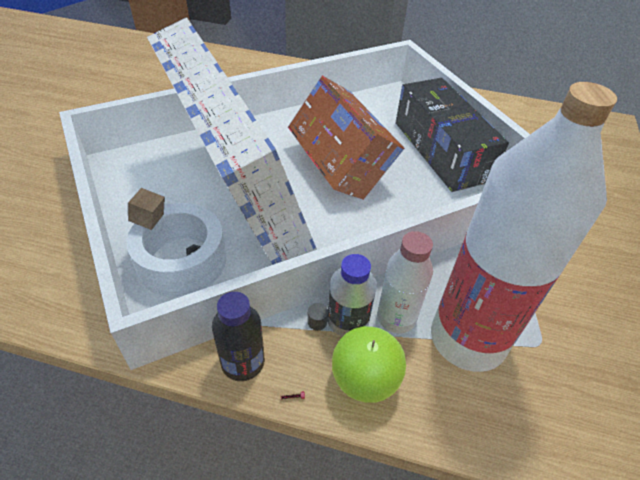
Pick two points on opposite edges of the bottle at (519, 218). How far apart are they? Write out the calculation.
Physical size ≈ 8.6 cm
Edge pixels: (481, 194), (573, 254)
Apparent size = √((573 - 481)² + (254 - 194)²) = 110 px
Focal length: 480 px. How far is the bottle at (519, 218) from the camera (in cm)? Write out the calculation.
Distance = focal length · physical size / apparent size = 480 · 8.6 / 110 = 37.5 cm
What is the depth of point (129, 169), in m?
0.723
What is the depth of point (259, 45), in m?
2.429
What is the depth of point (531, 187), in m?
0.353
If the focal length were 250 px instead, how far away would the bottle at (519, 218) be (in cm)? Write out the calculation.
Distance = focal length · physical size / apparent size = 250 · 8.6 / 110 = 19.5 cm
